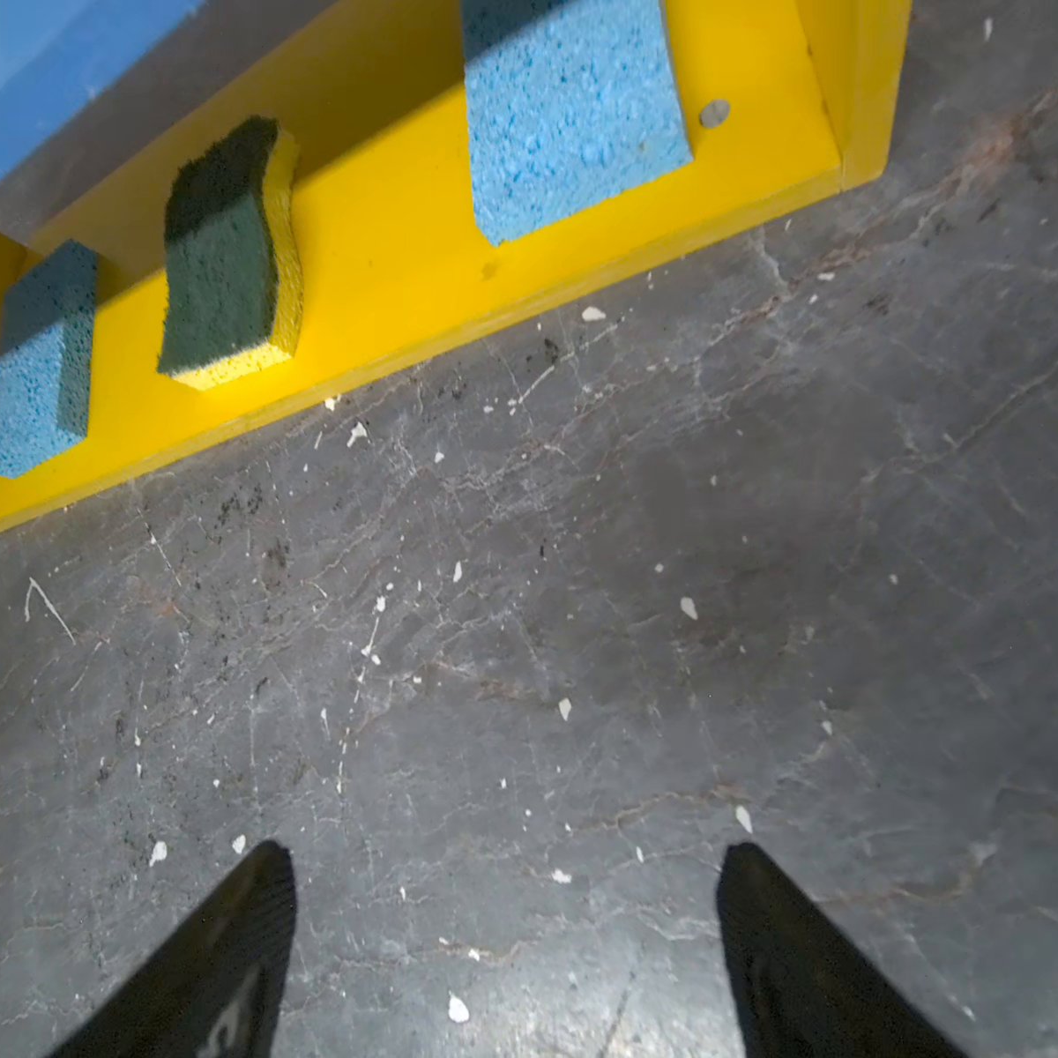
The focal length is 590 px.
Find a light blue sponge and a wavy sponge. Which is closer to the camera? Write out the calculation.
Light blue sponge: at (576, 119), depth ~ 20.5 cm
Wavy sponge: at (235, 273), depth ~ 26.3 cm
Comparison: 20.5 < 26.3
Closer to the camera: light blue sponge
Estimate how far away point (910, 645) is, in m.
0.156
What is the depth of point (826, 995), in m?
0.064
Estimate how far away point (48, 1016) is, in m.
0.279
